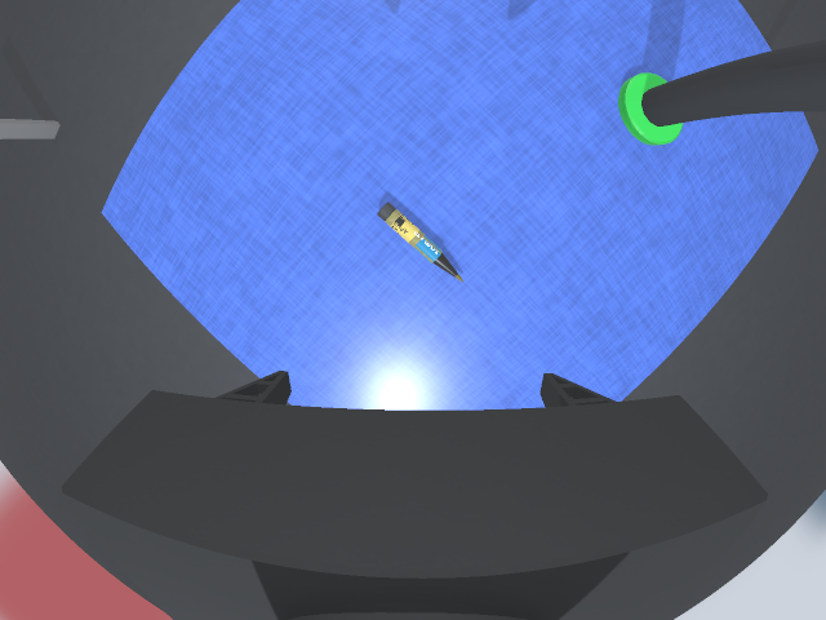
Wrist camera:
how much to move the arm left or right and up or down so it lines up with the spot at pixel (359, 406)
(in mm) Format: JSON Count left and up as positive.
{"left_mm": 74, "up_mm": -210}
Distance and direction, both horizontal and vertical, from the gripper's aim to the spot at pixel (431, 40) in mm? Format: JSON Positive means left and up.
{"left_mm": -16, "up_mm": 231}
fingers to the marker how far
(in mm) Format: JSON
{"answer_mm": 266}
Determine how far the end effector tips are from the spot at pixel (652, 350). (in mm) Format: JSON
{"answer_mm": 445}
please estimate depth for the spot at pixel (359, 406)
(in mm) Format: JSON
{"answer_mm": 461}
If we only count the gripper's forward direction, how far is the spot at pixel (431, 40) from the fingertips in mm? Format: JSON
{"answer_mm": 295}
